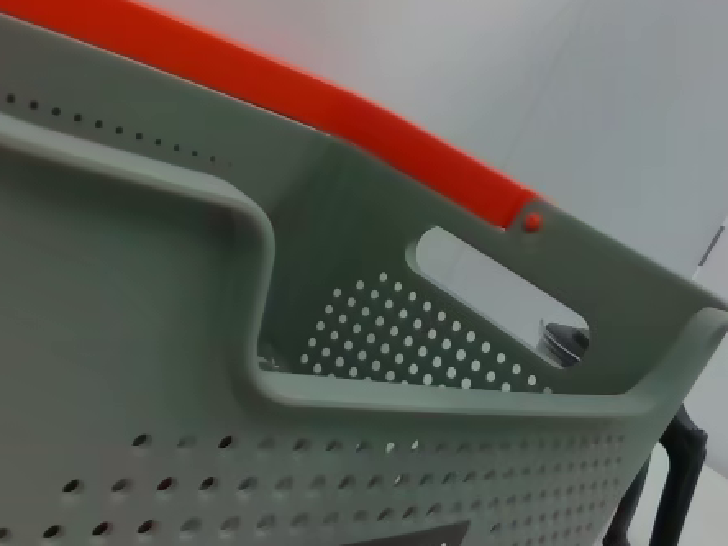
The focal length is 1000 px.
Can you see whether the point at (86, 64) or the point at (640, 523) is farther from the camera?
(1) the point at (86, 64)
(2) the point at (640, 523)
(2) the point at (640, 523)
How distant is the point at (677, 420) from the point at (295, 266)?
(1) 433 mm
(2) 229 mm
(2) 229 mm
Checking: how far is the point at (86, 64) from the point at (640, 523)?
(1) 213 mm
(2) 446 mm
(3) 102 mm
(2) 446 mm
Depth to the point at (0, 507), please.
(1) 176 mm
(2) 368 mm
(1) 176 mm
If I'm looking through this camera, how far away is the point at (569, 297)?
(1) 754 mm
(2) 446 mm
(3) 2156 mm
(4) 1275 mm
(2) 446 mm
